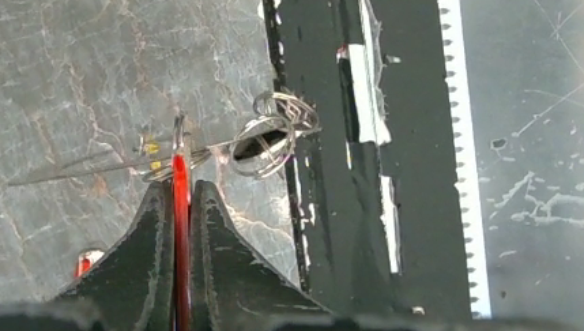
[request] How far is the spot at [61, 6] from me, looking through this camera?
(a) 0.39 metres (b) 0.82 metres
[reply] a
[request] Please report the distance between the lens and the spot at [266, 4].
(a) 0.09 metres (b) 0.42 metres (c) 0.19 metres (d) 0.04 metres
[reply] b
[request] Find out if the spot at [80, 140] is farther than 0.3 metres from the camera
(a) No (b) Yes
[reply] b
[request] Tell me the distance from the viewpoint to the spot at [561, 179].
(a) 0.83 metres (b) 0.45 metres
[reply] b
[request] what's the real distance the spot at [515, 232] to the spot at [116, 139]
(a) 0.29 metres (b) 0.73 metres (c) 0.46 metres (d) 0.18 metres
[reply] a
[request] What's the camera depth reading for the spot at [259, 104]?
(a) 0.17 metres (b) 0.42 metres (c) 0.26 metres
[reply] b
